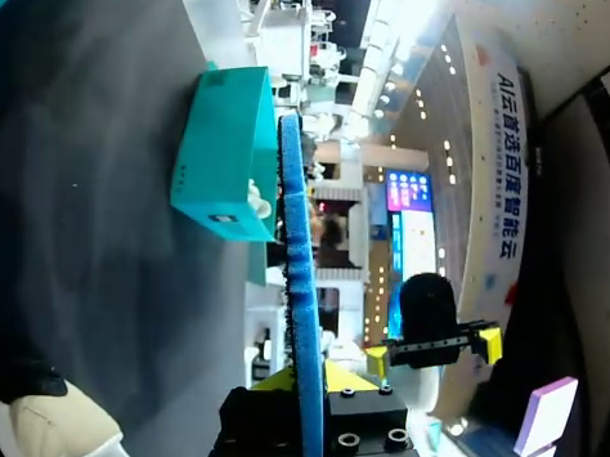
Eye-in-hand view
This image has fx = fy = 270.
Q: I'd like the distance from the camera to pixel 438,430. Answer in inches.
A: Looks like 46.1 inches.
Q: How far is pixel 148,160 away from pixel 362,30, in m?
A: 6.249 meters or so.
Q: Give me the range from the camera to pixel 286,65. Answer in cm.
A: Close to 128.8 centimeters.
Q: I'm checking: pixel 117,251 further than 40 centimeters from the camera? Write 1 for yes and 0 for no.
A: 0
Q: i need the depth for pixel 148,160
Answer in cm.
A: Roughly 34.3 centimeters.
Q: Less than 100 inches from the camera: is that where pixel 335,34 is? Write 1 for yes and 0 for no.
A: 0
